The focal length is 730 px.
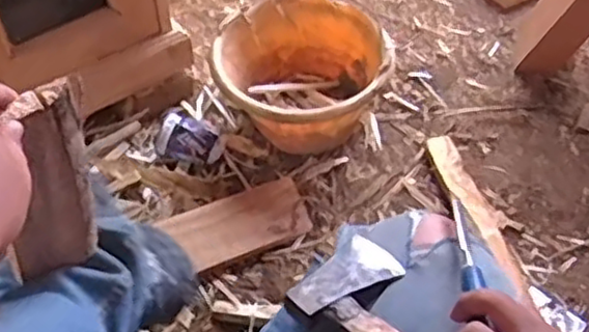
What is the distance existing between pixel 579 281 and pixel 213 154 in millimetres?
548

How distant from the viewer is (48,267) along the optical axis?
705mm

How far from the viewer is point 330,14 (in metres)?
1.077

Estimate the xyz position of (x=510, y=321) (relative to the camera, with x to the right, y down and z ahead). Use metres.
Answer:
(0.163, 0.117, 0.544)

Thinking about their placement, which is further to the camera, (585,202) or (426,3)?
(426,3)

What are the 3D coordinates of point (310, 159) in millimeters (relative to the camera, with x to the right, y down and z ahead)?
(24, -10, 1092)

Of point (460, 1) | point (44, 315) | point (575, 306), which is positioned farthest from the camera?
point (460, 1)

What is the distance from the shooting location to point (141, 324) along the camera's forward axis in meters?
0.817

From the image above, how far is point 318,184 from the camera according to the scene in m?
1.064

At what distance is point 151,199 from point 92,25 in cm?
25.8

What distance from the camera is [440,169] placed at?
3.496 feet

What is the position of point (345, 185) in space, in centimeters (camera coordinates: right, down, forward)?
(7.7, 2.9, 108.1)

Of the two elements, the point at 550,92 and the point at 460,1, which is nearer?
the point at 550,92

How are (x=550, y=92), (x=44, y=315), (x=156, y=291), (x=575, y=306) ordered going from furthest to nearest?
(x=550, y=92) → (x=575, y=306) → (x=156, y=291) → (x=44, y=315)

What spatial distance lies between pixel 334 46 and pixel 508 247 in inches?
15.59

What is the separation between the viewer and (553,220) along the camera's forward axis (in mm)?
1021

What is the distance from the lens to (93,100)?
1.089m

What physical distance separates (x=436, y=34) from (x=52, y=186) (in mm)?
791

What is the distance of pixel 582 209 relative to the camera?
3.355ft

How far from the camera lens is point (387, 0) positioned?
131.0 cm

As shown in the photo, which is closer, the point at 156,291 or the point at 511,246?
the point at 156,291

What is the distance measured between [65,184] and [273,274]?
0.414m

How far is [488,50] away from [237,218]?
512mm
